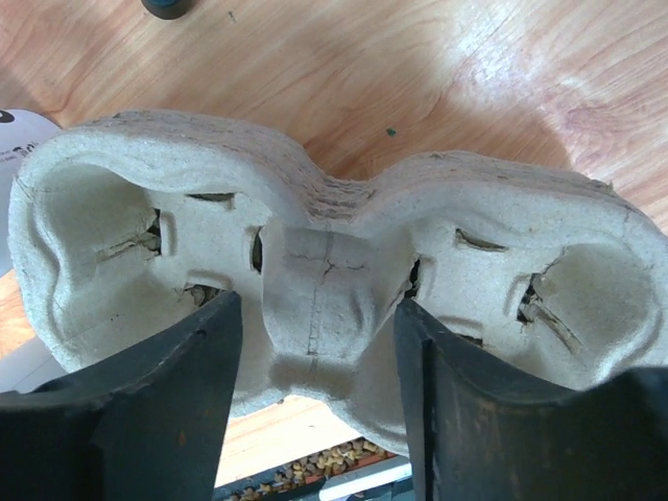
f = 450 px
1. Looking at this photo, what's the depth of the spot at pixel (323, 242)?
About 5.4 in.
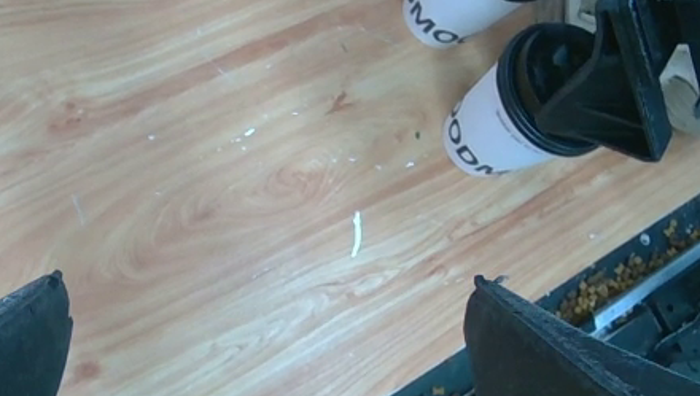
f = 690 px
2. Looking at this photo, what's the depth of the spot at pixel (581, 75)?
About 15.3 in.
